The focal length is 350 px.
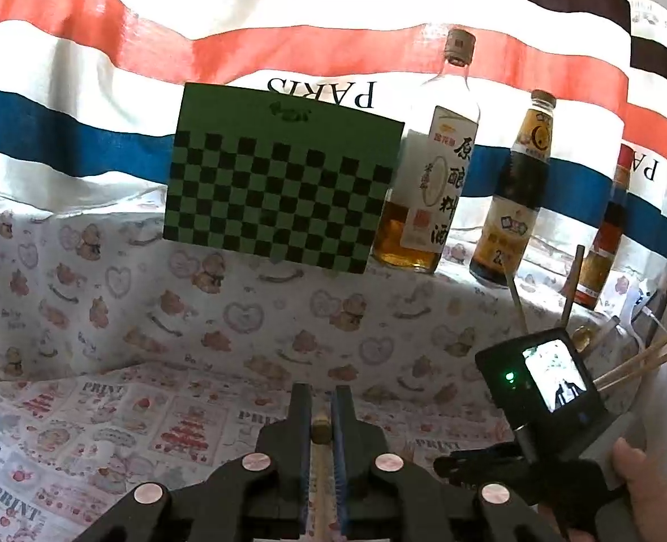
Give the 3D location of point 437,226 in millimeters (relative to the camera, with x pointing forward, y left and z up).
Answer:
(327, -101, 44)

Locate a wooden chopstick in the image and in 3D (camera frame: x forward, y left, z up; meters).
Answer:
(318,521), at (0.198, 0.008, -0.175)

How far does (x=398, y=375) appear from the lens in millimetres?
353

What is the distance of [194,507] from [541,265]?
550 millimetres

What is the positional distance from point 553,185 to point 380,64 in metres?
0.238

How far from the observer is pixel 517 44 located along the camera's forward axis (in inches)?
11.70

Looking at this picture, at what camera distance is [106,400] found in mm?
262

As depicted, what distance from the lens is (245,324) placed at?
0.310m

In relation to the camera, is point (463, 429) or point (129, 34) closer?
point (129, 34)

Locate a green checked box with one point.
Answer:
(279, 182)

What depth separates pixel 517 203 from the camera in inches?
13.67

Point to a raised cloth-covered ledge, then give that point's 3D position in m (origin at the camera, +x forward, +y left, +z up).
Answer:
(262,312), at (0.308, 0.064, -0.037)

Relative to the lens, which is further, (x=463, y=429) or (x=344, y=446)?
(x=463, y=429)

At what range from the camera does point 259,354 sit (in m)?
0.324

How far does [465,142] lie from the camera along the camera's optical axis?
30.1 centimetres

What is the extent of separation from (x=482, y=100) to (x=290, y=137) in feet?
0.746

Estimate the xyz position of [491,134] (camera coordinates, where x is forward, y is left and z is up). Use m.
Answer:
(0.344, -0.179, 0.158)

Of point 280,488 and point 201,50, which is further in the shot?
point 201,50

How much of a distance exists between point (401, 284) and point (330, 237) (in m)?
0.088

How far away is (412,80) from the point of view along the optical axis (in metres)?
0.319
